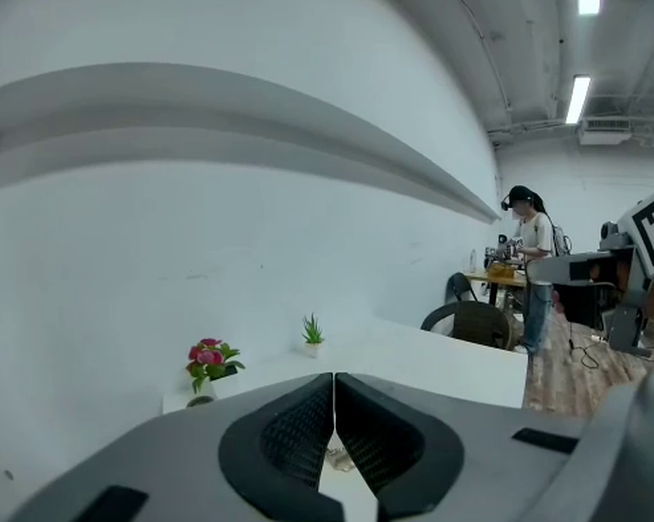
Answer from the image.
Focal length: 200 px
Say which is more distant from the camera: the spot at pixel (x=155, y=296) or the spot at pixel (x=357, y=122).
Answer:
The spot at pixel (x=357, y=122)
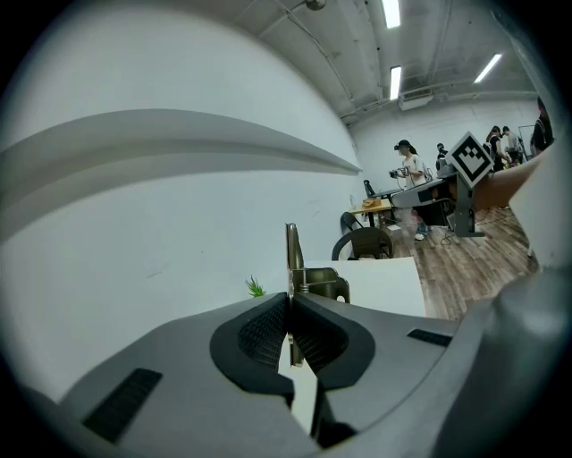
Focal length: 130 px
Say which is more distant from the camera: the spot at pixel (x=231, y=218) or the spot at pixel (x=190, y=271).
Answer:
The spot at pixel (x=231, y=218)
